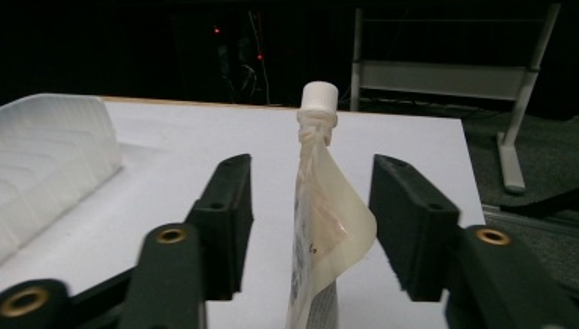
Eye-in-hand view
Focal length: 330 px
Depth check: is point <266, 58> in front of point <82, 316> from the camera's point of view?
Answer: nope
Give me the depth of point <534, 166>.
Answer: roughly 142.5cm
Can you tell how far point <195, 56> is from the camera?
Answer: roughly 163.1cm
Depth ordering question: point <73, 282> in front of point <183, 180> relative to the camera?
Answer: yep
